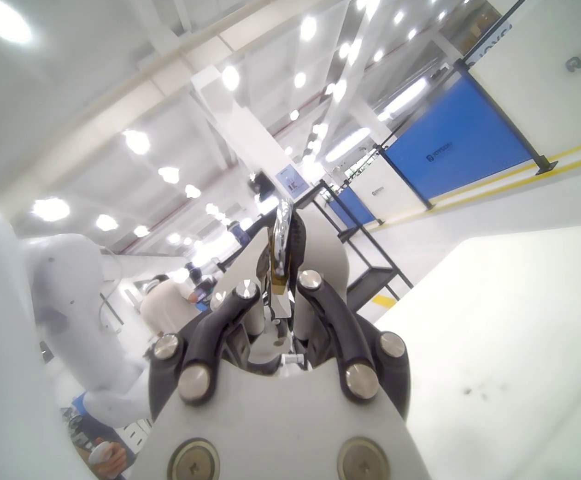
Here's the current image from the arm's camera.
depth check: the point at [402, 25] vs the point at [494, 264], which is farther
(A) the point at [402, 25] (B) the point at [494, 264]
A
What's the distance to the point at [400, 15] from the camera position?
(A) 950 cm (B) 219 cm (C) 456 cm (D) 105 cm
C
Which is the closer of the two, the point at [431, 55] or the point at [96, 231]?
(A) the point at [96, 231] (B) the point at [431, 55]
A
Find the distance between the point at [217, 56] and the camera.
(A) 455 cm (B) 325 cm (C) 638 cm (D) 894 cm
B
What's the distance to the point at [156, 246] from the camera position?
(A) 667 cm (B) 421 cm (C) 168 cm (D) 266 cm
A
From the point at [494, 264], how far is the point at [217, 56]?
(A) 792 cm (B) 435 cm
B
